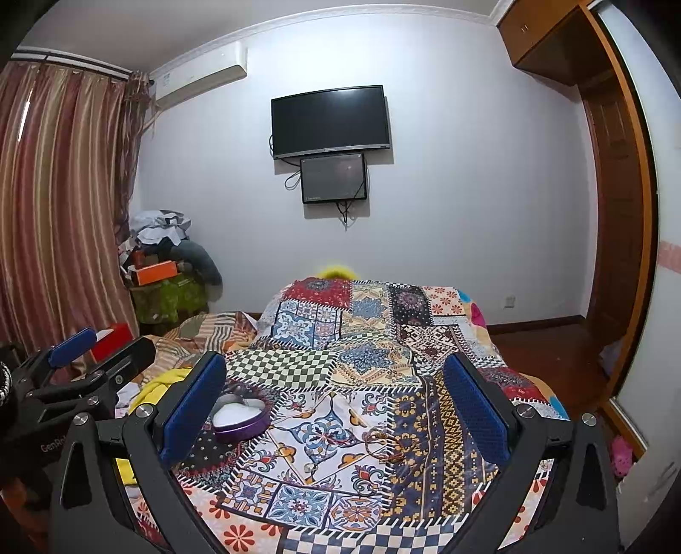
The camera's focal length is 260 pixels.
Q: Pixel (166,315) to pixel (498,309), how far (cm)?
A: 232.3 cm
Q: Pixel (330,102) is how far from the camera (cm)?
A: 138.0 cm
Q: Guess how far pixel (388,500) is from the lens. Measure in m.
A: 0.235 m
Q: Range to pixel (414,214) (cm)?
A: 156.2 cm
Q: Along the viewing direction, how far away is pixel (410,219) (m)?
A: 1.576 m
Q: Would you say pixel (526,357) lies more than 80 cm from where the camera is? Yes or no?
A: yes
